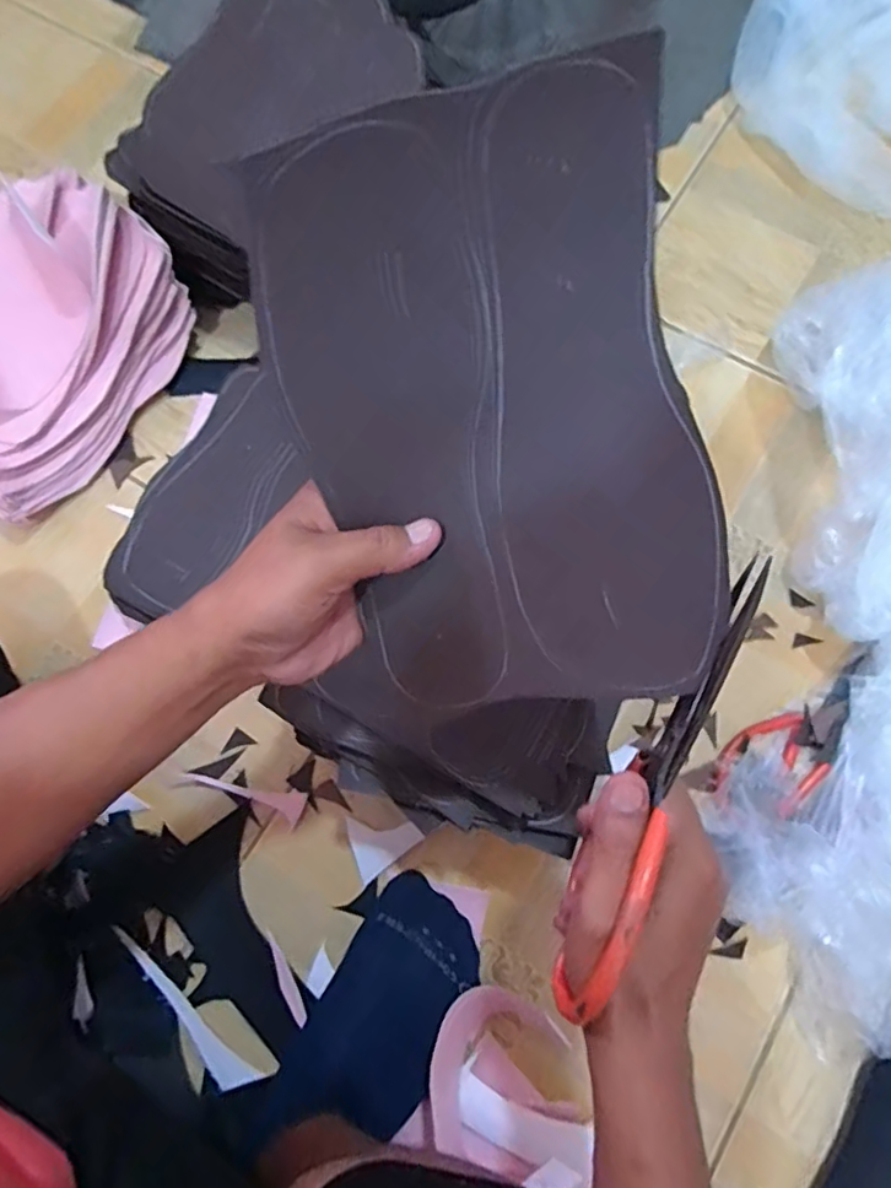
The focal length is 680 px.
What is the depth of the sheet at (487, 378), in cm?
29.5
